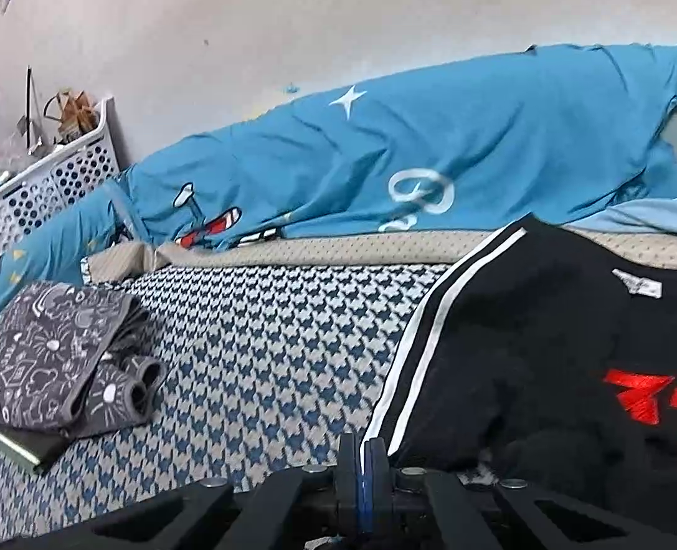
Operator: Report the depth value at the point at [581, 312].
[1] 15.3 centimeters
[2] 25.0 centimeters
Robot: [2] 25.0 centimeters
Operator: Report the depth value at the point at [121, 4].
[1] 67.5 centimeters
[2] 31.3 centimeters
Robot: [1] 67.5 centimeters
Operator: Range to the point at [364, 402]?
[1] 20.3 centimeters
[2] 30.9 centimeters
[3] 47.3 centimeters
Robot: [2] 30.9 centimeters
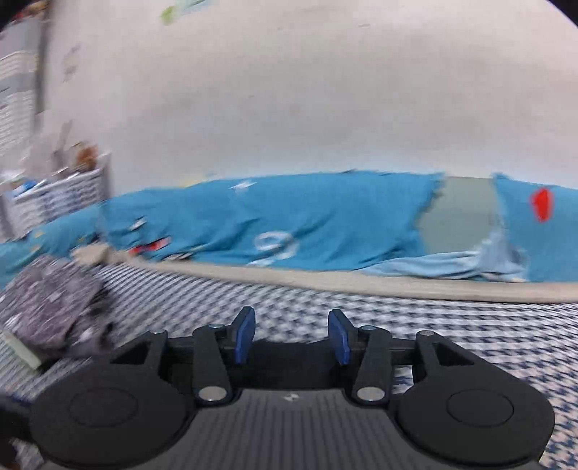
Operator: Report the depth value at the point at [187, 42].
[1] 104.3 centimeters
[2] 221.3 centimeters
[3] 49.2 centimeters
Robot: [3] 49.2 centimeters
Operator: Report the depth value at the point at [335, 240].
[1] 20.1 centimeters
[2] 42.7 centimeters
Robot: [2] 42.7 centimeters
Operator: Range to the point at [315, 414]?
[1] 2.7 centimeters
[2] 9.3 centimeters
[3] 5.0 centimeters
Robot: [3] 5.0 centimeters
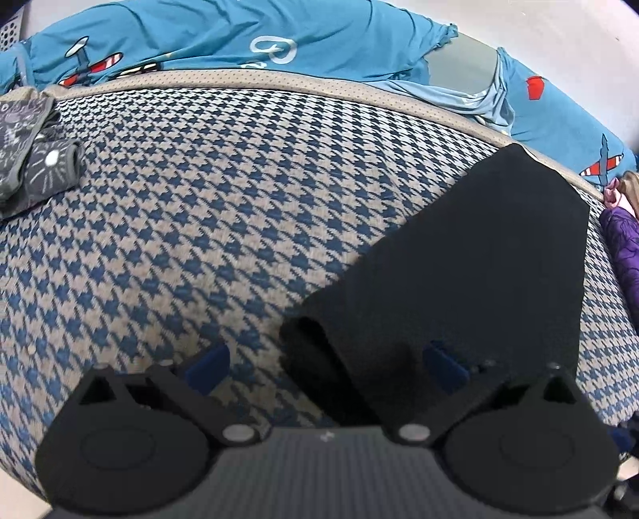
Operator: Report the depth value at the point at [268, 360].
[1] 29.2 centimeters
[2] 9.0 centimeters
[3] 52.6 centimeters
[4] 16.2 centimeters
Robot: [4] 16.2 centimeters
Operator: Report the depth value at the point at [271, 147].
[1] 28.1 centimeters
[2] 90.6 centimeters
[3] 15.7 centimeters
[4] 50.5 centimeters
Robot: [1] 28.1 centimeters
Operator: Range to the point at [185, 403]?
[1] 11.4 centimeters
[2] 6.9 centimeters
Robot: [2] 6.9 centimeters
